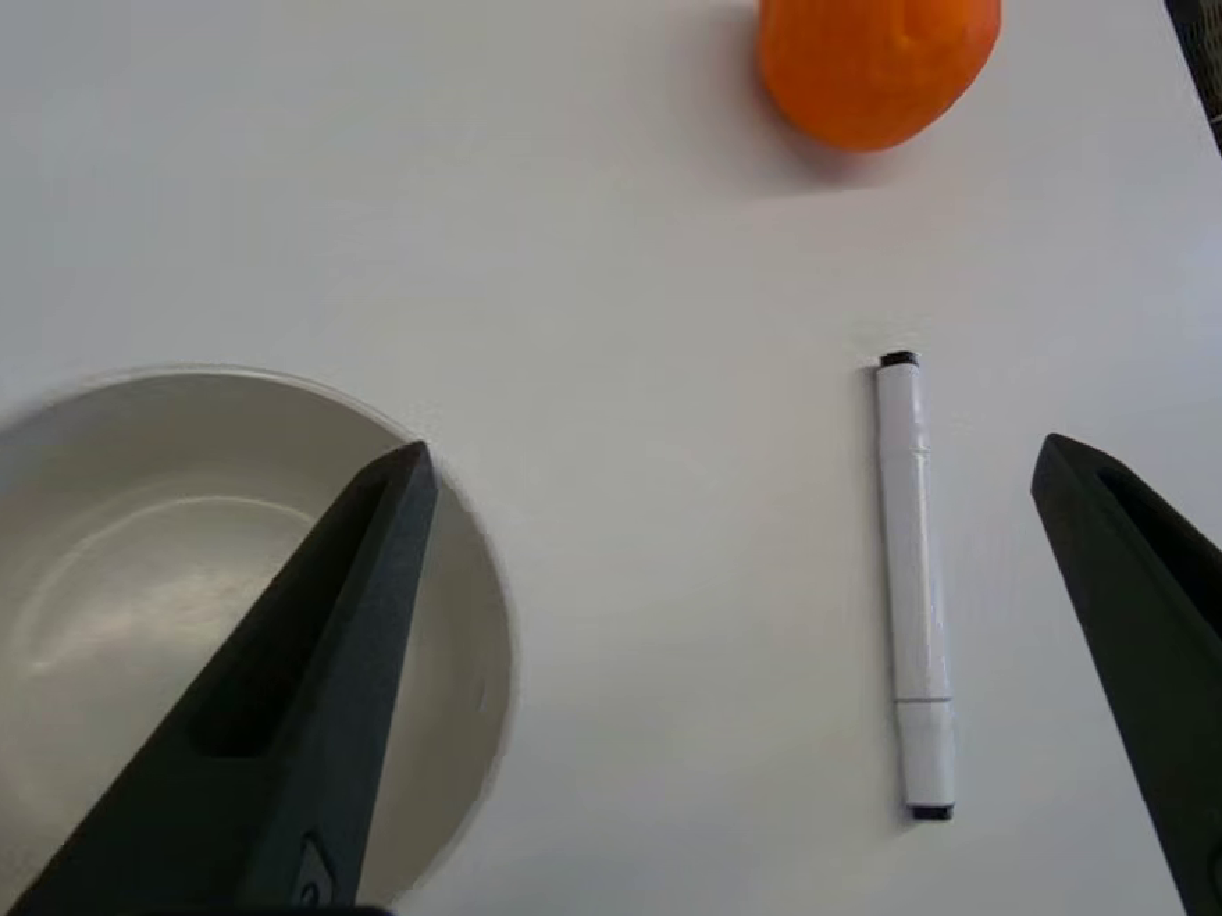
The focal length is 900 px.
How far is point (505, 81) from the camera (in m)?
0.28
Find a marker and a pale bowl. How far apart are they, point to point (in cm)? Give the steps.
Marker: pixel (914, 584), depth: about 30.0 cm
Pale bowl: pixel (52, 624), depth: about 19.0 cm
Gap across the image: about 21.3 cm
Depth gap = 30.0 - 19.0 = 11.0 cm
Distance = sqrt(gap across the image^2 + depth gap^2) = sqrt(21.3^2 + 11.0^2) = 24.0 cm
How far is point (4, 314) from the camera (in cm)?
20.7
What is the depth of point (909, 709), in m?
0.29
